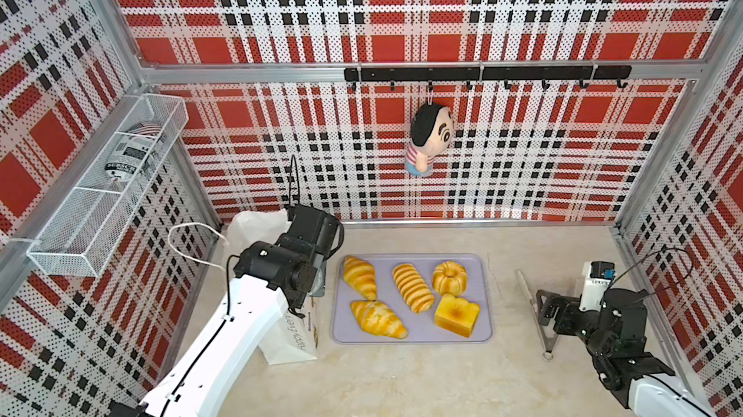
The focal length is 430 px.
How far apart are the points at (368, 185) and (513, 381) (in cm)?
63.8
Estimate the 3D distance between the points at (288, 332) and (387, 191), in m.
0.526
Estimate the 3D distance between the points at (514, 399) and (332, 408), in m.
0.382
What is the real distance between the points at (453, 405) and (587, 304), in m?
0.342
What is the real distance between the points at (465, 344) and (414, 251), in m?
0.304
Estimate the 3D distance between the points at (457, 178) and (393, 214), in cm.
21.8
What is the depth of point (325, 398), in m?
0.916
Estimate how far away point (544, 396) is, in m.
0.911
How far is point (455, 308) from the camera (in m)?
0.996
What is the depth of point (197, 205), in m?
1.168
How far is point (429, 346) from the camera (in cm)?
98.7
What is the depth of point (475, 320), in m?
0.987
